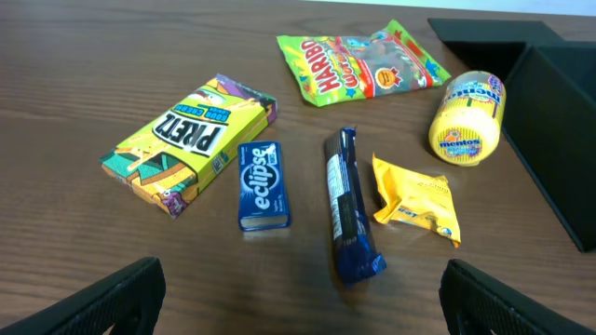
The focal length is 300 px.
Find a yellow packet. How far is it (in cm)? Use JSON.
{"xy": [414, 192], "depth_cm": 22.4}
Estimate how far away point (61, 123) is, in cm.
31.5
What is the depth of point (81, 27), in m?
0.450
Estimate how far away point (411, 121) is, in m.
0.333
